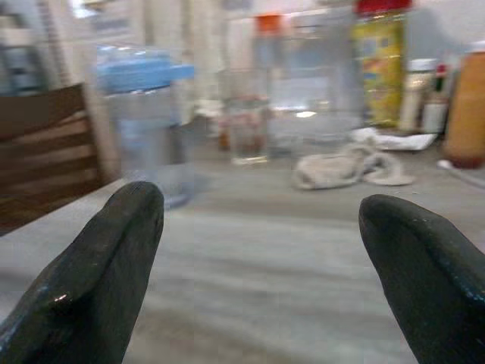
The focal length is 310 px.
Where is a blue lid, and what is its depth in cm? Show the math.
Pixel: (129, 70)
Edges: (97, 70), (194, 70)
Size in pixels = 194 − 97 = 97 px
Real size ≈ 10.2 cm
Depth = focal length × real size ÷ size in pixels = 310 × 10.2 ÷ 97 = 32.6 cm
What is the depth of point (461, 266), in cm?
6.1
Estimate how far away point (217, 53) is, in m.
0.774
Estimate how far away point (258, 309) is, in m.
0.227
